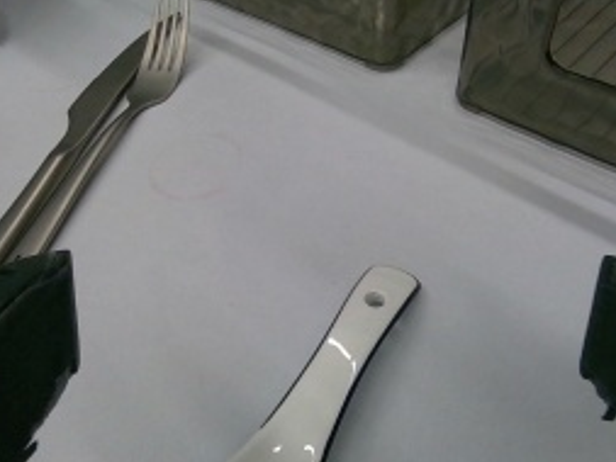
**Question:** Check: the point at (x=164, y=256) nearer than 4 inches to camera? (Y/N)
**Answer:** N

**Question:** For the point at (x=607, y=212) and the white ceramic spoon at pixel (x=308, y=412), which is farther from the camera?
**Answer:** The point at (x=607, y=212)

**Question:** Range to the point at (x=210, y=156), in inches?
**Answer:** Around 8.7 inches

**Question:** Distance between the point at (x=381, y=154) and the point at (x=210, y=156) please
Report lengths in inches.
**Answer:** Around 2.8 inches

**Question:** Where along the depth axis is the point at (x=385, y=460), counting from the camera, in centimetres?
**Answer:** Around 14.1 centimetres

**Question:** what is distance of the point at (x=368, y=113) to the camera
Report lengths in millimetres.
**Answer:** Around 230 millimetres

